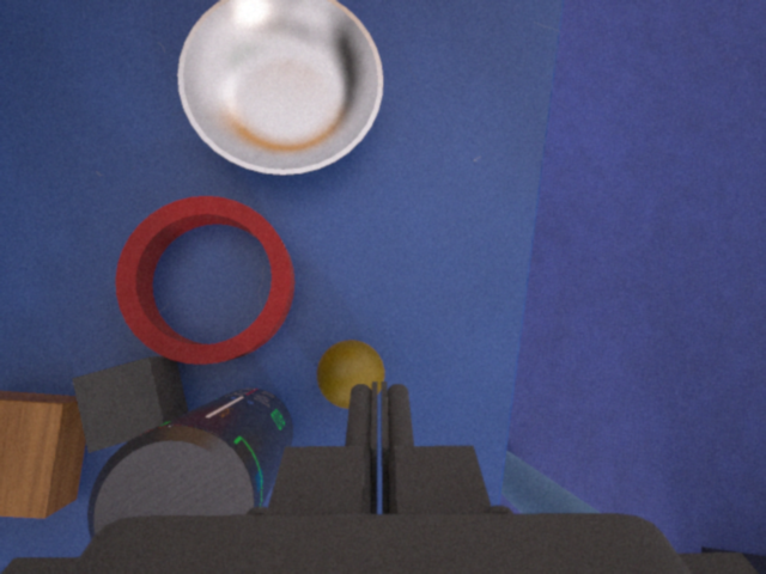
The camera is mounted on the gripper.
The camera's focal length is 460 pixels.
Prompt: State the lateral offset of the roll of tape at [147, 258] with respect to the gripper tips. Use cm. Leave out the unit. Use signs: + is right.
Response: -13.7

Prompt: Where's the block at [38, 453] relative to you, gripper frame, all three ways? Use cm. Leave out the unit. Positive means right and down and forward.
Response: (-17.8, 9.2, 10.0)

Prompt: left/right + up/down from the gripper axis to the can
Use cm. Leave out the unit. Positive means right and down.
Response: (-6.0, 3.3)

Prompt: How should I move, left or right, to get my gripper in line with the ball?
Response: left

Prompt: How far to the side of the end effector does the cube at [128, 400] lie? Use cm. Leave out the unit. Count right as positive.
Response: -13.0

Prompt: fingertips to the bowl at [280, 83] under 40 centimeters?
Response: Yes.

